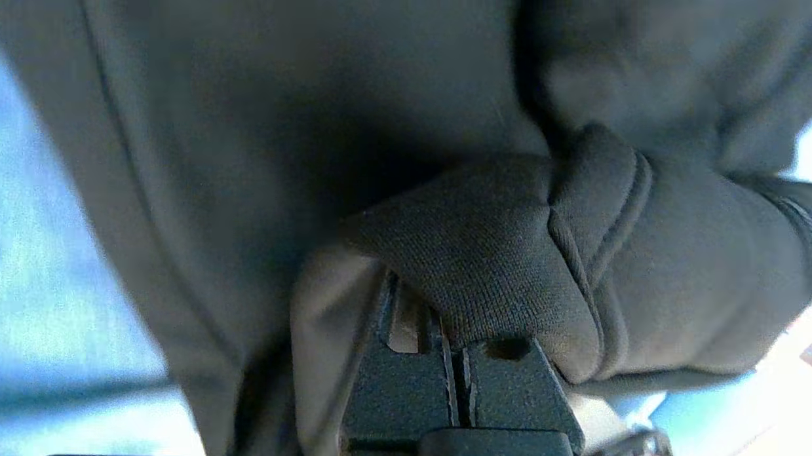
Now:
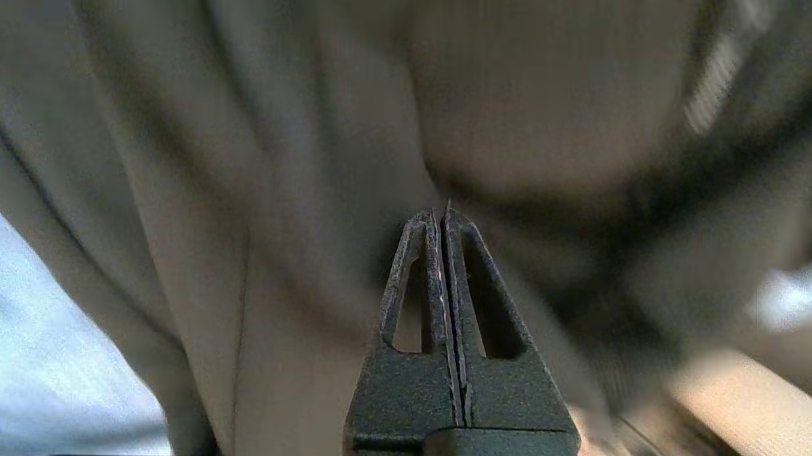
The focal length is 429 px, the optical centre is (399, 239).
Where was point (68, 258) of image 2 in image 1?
[109, 209]
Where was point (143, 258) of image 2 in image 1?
[197, 223]
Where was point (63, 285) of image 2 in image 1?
[87, 235]
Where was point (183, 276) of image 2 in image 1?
[244, 250]
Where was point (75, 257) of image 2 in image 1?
[119, 209]
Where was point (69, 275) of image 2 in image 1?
[101, 226]
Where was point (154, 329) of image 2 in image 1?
[188, 294]
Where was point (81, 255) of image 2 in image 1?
[128, 208]
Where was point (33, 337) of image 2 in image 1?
[23, 283]
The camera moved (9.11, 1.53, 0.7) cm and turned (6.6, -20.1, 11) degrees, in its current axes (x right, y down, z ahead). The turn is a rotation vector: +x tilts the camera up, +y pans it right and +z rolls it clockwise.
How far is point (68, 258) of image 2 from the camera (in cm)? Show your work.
Match in image 1: (109, 209)
Lens distortion: small
Without the rotation = (109, 209) rotated by (-6.6, 20.1, -11) degrees = (295, 294)
Parallax in x = 295 - 68 = 227 px
Pixels from centre = 295 - 399 = -104 px
Depth = (focal length * move right - pixels from centre * move ahead) / parallax = (429 * 9.11 - (-104) * 0.7) / 227 = (3908.19 - (-72.8)) / 227 = 3980.99 / 227 = 17.5 cm
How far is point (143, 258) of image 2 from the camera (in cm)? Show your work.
Match in image 1: (197, 223)
Lens distortion: small
Without the rotation = (197, 223) rotated by (-6.6, 20.1, -11) degrees = (364, 294)
Parallax in x = 364 - 143 = 221 px
Pixels from centre = 364 - 399 = -35 px
Depth = (focal length * move right - pixels from centre * move ahead) / parallax = (429 * 9.11 - (-35) * 0.7) / 221 = (3908.19 - (-24.5)) / 221 = 3932.69 / 221 = 17.8 cm
